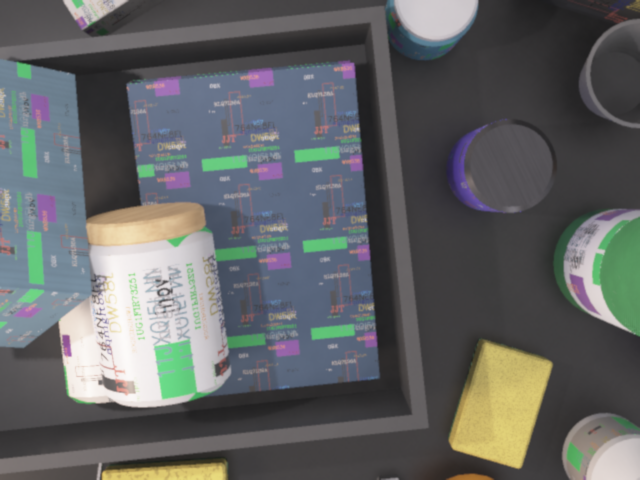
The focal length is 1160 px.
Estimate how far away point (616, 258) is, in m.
0.750
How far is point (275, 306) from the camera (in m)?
0.860
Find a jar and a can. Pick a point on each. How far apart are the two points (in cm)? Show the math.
Jar: pixel (156, 304), depth ~ 76.2 cm
Can: pixel (502, 167), depth ~ 81.7 cm
Offset across the image ~ 25.3 cm
Depth offset = 81.7 - 76.2 = 5.5 cm
Total distance = sqrt(offset across the image**2 + depth offset**2) = sqrt(25.3**2 + 5.5**2) = 25.9 cm
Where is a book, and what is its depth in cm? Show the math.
Position in the image: (271, 212)
Edges: (240, 71), (269, 389)
Span in pixels = sqrt((269 - 240)**2 + (389 - 71)**2) = 319 px
True span ~ 23.7 cm
Depth = focal length * true span / span in pixels = 1160 * 23.7 / 319 = 86.2 cm
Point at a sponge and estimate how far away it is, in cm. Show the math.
Position in the image: (499, 403)
Edges: (483, 457), (516, 348)
Span in pixels = sqrt((516 - 483)**2 + (457 - 348)**2) = 114 px
True span ~ 9.0 cm
Depth = focal length * true span / span in pixels = 1160 * 9.0 / 114 = 91.6 cm
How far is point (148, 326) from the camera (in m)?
0.764
